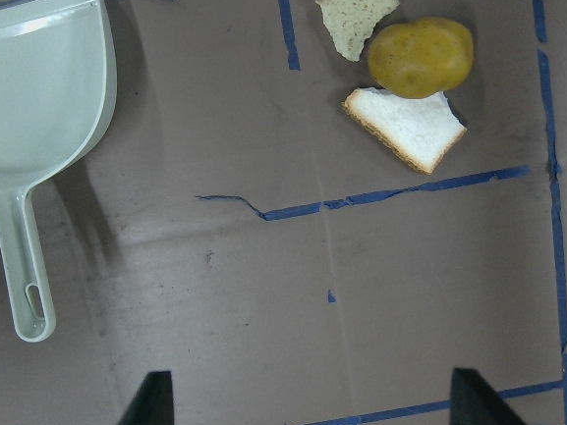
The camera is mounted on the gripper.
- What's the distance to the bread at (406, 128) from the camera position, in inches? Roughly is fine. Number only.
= 17
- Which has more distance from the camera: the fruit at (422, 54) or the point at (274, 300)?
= point at (274, 300)
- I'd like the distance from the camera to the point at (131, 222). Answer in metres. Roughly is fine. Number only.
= 0.46
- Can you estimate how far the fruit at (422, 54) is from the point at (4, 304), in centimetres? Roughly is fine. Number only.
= 47
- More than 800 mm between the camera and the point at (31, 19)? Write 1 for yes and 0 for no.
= 0
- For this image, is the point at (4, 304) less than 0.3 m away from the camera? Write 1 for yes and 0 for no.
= 0
